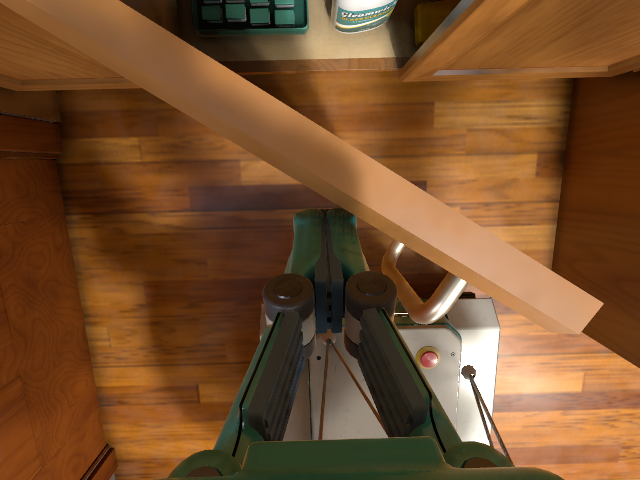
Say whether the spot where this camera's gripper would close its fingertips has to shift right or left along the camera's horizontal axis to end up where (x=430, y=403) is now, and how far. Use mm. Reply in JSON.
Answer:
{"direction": "right", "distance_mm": 21}

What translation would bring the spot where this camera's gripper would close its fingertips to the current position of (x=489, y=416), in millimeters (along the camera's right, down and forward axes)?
(277, 286, 439)

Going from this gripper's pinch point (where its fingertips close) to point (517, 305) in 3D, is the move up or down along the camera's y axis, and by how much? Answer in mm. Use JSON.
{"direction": "down", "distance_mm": 19}

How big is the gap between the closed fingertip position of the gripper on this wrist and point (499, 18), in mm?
393

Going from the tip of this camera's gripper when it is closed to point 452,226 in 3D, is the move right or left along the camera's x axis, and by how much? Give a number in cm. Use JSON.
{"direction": "right", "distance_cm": 4.3}

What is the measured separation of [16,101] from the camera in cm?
66.3

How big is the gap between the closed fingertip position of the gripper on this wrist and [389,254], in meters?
0.141

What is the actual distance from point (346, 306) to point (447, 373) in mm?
665

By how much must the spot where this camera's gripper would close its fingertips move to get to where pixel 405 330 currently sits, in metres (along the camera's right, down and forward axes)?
(0.159, 0.165, 0.521)

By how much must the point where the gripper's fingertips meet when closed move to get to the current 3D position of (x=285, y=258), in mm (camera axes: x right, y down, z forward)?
(-86, 40, 715)

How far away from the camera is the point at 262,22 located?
0.613 metres

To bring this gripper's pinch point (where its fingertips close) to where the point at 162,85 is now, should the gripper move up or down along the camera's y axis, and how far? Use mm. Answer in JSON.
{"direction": "up", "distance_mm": 53}

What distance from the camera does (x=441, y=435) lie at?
7.4cm

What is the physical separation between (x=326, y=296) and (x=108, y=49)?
0.330ft

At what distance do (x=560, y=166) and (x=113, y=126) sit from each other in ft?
3.365

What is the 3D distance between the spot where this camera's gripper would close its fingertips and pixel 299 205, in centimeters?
69.5

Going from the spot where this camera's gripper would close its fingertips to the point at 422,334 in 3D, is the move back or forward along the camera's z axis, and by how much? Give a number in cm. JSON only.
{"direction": "forward", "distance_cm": 52.3}

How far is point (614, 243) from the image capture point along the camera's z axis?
677 millimetres

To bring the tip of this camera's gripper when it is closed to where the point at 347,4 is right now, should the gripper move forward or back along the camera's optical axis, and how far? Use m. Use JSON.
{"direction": "forward", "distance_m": 0.388}

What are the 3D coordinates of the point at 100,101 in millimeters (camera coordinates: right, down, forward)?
(-485, -306, 772)
